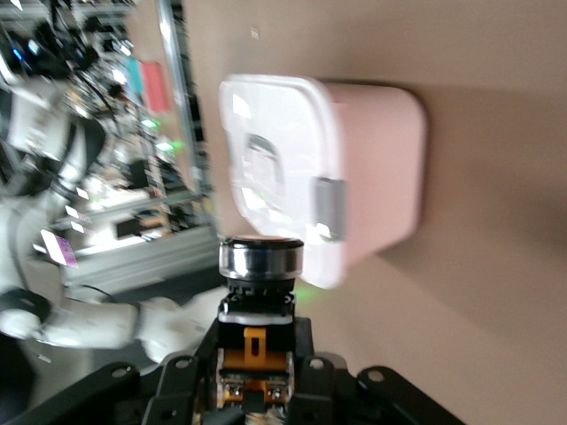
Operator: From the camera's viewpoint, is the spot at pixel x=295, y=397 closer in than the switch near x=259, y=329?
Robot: Yes
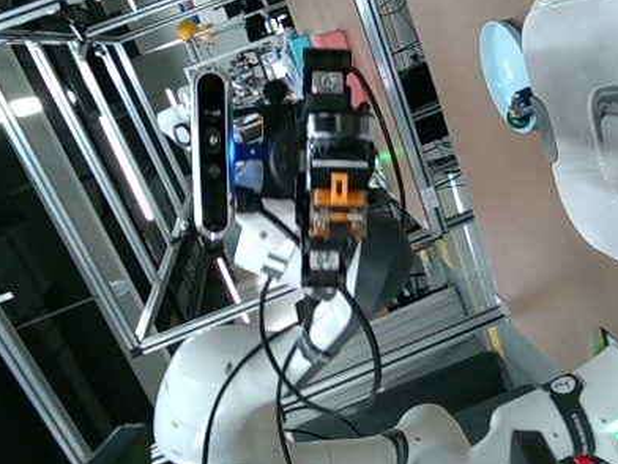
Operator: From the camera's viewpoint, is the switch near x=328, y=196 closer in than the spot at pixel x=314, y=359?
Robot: Yes
